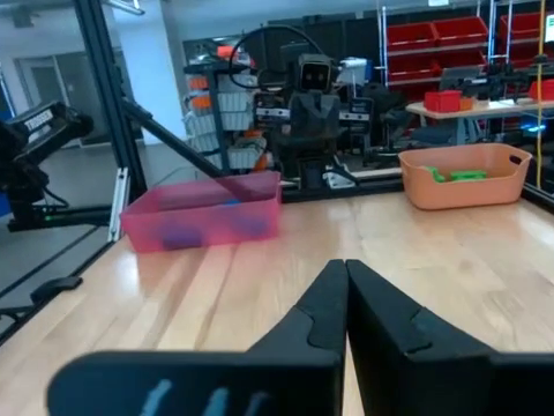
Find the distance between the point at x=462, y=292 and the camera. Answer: 383 mm
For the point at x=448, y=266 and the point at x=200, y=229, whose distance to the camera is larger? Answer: The point at x=200, y=229
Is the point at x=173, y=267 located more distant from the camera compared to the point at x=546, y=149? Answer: No
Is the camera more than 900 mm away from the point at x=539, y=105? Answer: Yes
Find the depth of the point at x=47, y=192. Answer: 799 mm
